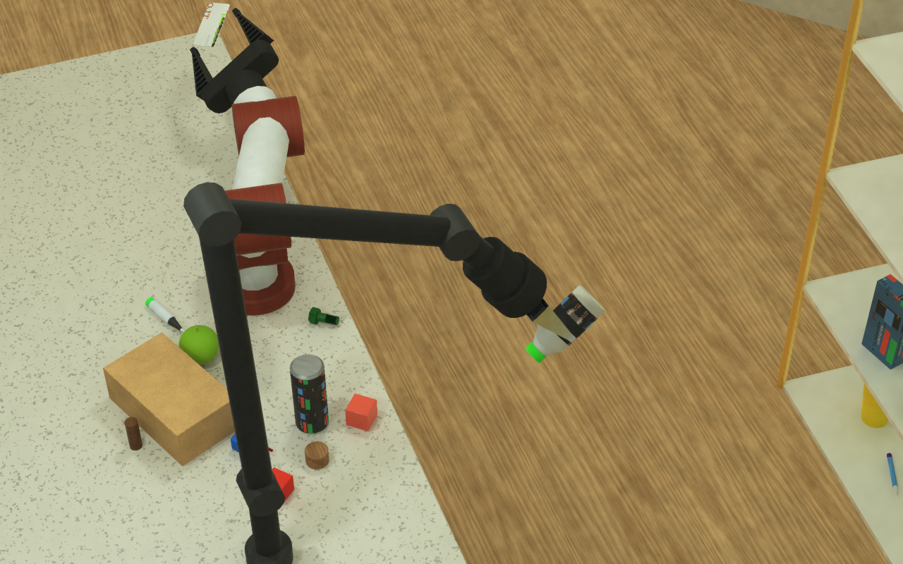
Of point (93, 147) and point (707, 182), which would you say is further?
point (707, 182)

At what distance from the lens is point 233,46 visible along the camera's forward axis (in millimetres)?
4570

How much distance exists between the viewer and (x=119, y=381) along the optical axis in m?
2.562

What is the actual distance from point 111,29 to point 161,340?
221.9 centimetres

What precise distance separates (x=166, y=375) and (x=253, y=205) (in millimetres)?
707

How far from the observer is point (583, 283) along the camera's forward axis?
388.2cm

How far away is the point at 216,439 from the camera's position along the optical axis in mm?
2558

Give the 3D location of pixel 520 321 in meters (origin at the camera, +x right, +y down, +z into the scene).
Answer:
(0.160, 0.091, 3.792)

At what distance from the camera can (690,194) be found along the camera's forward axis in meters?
4.110

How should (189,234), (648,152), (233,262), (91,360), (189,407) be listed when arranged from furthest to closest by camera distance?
(648,152) > (189,234) > (91,360) > (189,407) > (233,262)

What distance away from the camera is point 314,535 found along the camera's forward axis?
2.435 m

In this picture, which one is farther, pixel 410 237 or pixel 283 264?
pixel 283 264

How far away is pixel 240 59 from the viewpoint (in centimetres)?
287.8

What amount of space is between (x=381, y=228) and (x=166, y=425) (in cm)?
63.1

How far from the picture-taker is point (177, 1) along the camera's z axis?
4729mm

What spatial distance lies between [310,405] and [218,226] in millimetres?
679

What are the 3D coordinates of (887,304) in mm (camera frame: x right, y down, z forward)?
(846, 43, 3170)
